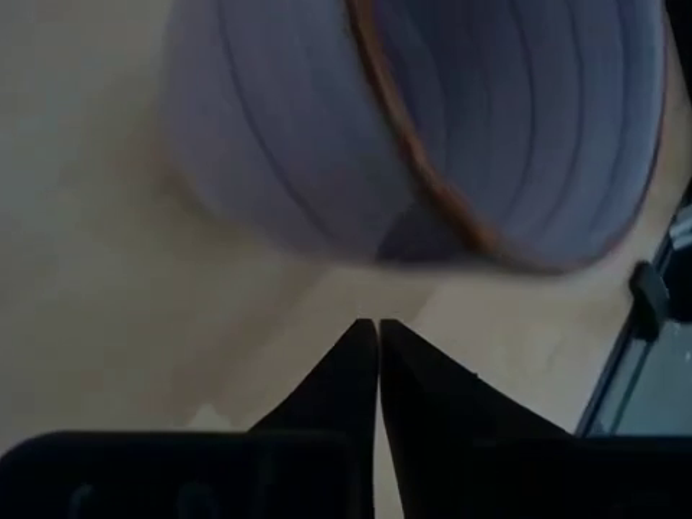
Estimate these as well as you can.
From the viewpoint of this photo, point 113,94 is 129 mm away.
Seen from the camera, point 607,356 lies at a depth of 311 mm.
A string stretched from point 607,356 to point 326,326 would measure 231 mm.
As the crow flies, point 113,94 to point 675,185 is 414 mm.
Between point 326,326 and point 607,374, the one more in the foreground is point 326,326.
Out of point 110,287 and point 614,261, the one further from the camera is point 614,261.
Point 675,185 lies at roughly 378 mm from the camera.
